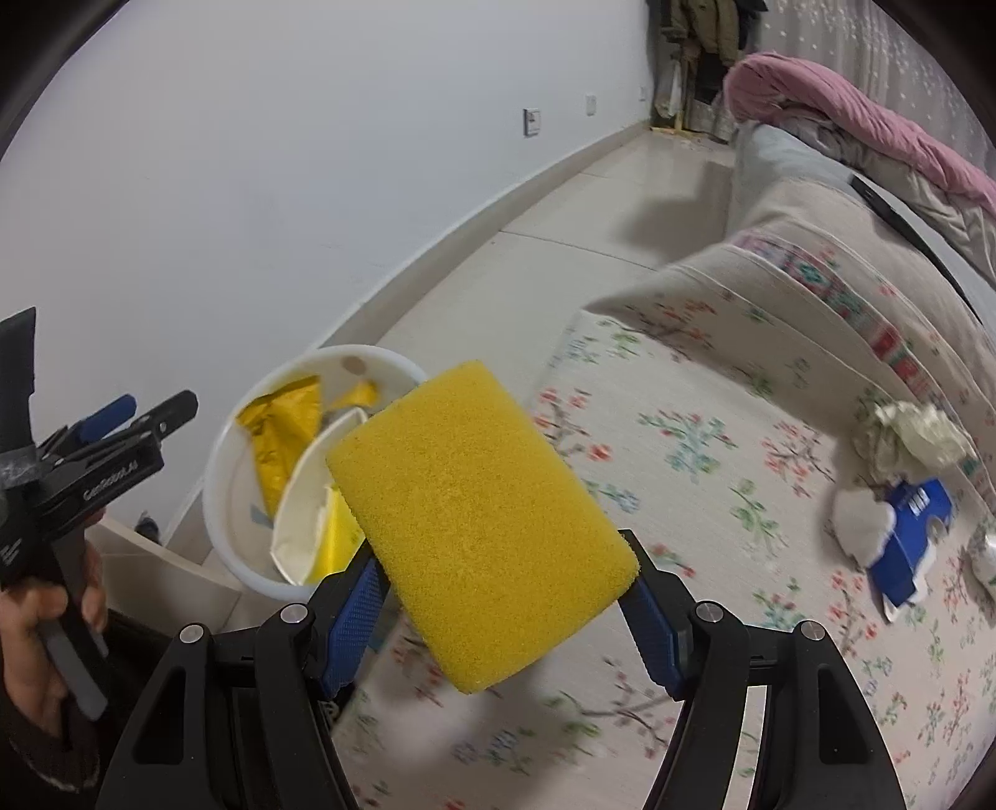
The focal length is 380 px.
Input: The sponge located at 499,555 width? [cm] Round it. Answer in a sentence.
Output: The real width of the sponge located at 499,555 is roughly 6 centimetres.
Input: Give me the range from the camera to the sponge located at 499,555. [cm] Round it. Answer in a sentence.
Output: The camera sees the sponge located at 499,555 at a depth of 9 centimetres.
